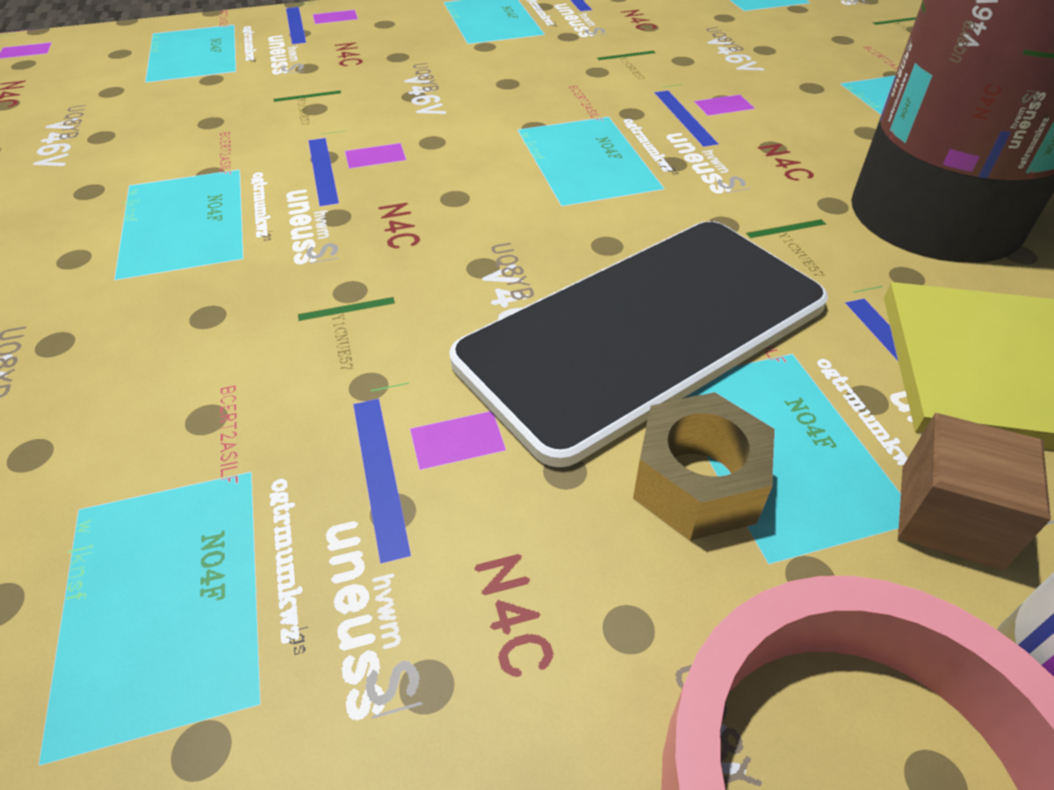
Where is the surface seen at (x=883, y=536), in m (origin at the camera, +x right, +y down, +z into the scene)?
(0.108, 0.043, 0.223)

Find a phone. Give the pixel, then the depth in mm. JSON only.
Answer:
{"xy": [632, 339], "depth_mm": 271}

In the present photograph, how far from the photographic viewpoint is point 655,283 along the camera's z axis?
0.294m

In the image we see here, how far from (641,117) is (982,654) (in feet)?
1.057

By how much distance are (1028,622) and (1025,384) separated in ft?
0.354

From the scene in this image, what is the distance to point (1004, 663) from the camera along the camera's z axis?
17.1 cm

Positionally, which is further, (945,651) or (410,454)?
(410,454)

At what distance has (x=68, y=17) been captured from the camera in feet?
9.069

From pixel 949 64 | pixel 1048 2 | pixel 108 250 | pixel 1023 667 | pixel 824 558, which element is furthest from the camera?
pixel 108 250

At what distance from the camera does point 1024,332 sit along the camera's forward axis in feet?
0.895

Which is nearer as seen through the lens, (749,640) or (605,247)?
(749,640)

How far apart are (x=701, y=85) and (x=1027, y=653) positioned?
35.9 centimetres

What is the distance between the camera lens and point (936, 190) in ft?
0.980

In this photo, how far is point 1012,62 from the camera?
0.258 m

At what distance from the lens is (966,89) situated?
0.272 metres

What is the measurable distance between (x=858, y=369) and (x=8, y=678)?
28.5 centimetres

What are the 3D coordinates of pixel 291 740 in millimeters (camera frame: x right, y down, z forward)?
(-59, 87, 183)

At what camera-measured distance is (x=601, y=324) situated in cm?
27.7
